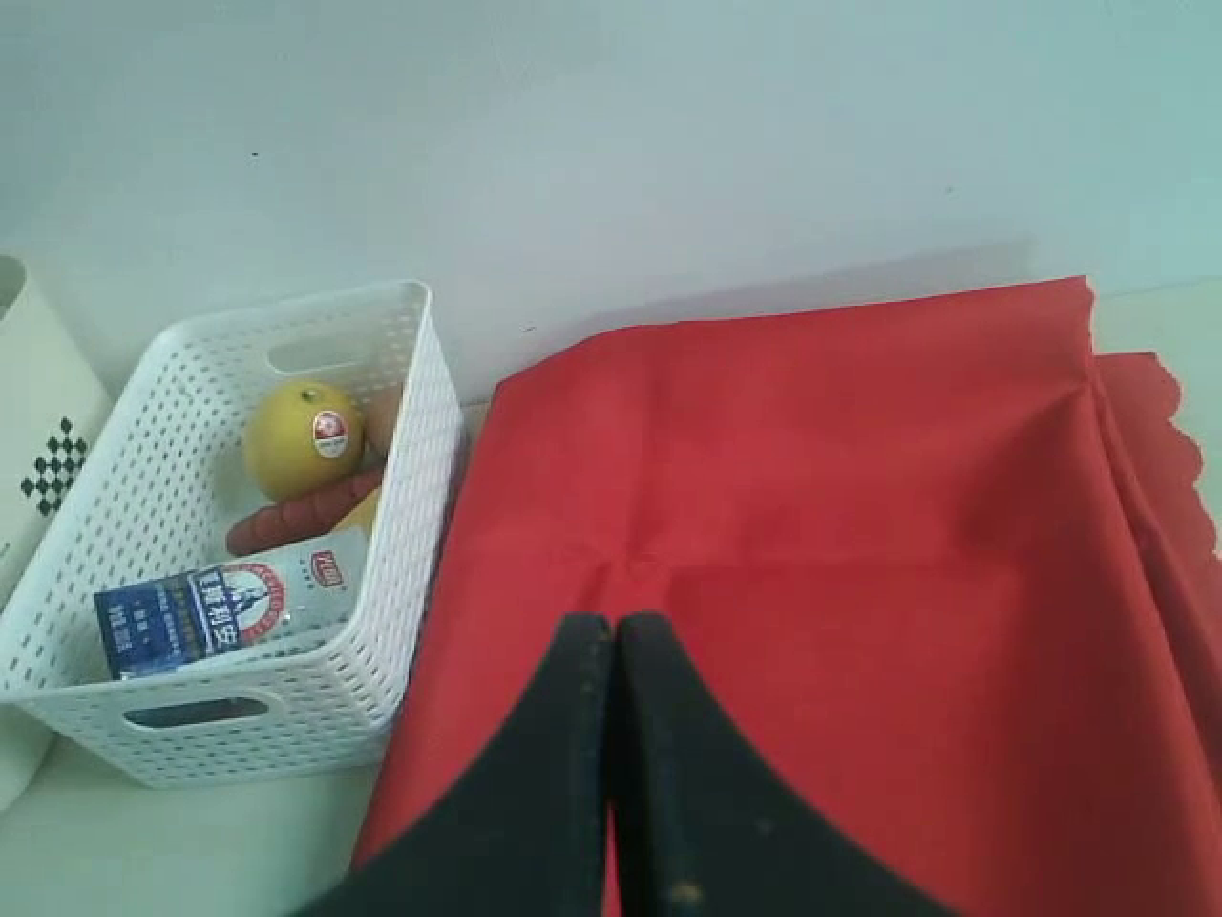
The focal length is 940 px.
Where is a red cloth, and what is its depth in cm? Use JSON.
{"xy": [881, 507], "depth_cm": 39.1}
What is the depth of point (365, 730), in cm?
35.3
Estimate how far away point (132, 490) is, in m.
0.43
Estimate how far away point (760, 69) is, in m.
0.39
